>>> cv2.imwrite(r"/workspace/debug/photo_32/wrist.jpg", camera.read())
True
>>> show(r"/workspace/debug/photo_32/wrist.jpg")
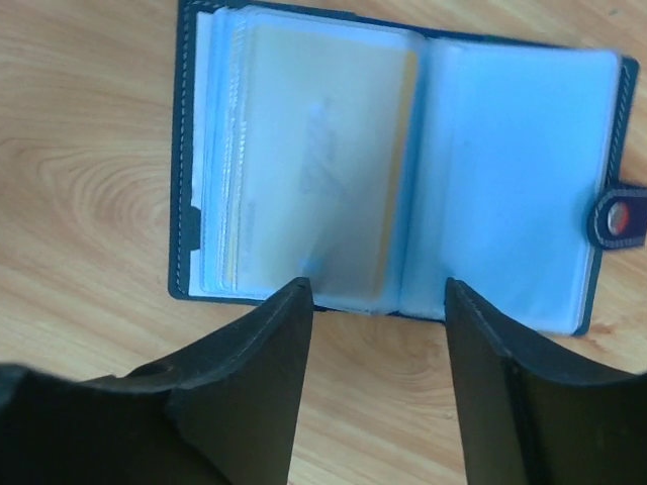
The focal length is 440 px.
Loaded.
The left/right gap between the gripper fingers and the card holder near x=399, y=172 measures 0.013 m right.
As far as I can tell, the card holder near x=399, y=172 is 0.147 m from the camera.
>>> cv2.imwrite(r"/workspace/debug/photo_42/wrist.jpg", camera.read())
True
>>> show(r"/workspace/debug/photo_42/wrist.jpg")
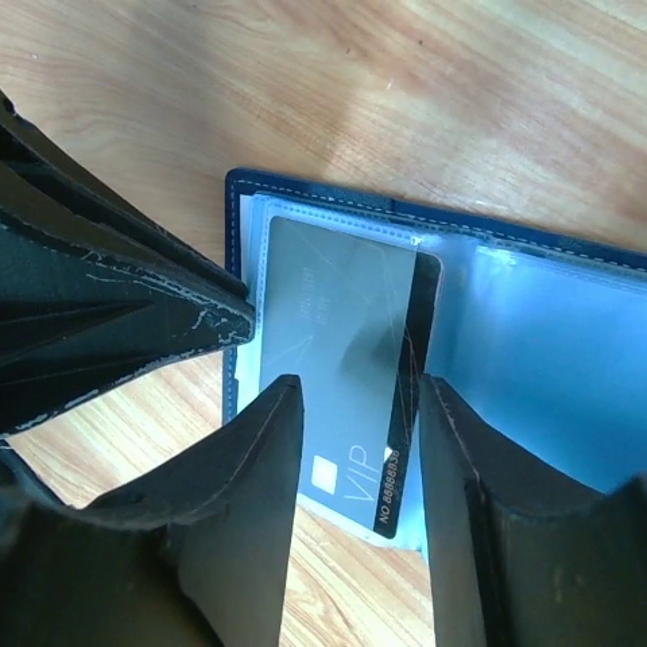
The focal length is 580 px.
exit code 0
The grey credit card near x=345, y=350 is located 0.016 m from the end effector's fingertips.
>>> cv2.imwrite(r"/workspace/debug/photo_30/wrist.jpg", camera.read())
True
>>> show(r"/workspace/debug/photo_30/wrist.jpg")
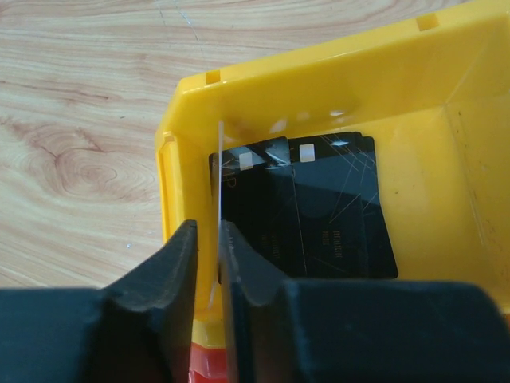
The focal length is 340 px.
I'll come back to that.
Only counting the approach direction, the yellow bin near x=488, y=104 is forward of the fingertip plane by 0.043 m.
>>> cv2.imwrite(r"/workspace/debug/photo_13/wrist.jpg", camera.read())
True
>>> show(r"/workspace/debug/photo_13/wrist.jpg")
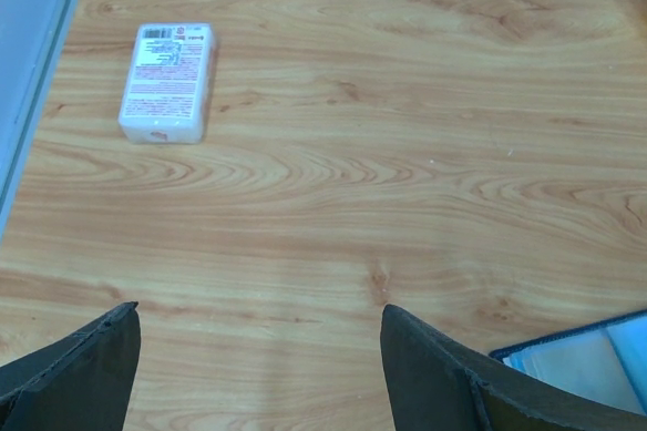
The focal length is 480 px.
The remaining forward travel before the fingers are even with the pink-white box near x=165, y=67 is 0.314 m.
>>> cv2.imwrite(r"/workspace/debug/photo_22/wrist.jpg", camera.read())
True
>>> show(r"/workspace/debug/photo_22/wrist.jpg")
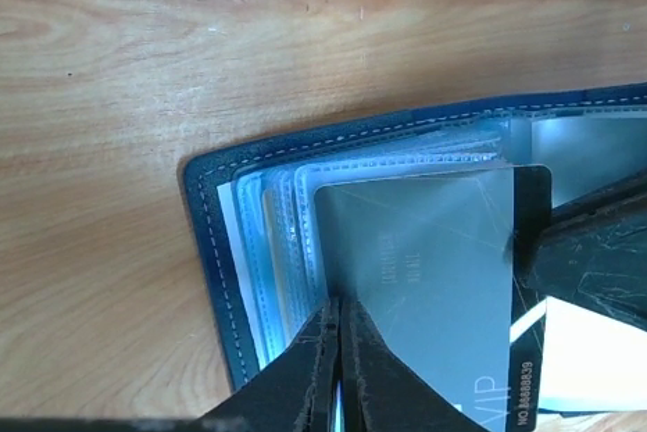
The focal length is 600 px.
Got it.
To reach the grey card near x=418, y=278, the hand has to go right.
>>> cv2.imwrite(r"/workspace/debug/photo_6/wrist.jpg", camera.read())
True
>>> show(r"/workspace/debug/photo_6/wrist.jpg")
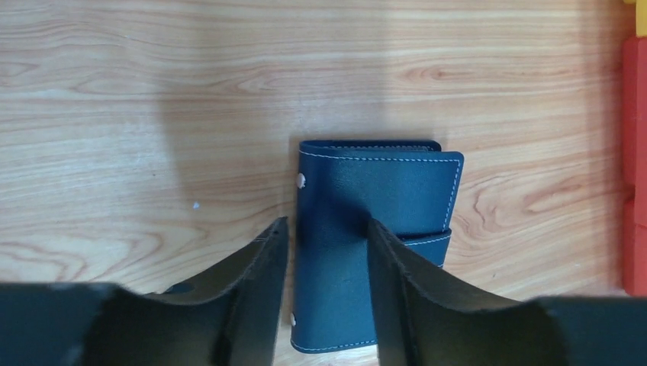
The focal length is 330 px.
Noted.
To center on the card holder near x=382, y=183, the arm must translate right.
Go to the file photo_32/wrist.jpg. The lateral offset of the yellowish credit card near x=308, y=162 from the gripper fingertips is 0.017 m left.
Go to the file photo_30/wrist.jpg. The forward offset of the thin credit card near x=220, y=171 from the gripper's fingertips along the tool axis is 0.066 m.
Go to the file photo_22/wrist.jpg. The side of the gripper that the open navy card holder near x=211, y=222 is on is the left.
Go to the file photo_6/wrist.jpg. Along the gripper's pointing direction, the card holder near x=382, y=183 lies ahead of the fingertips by 0.012 m.
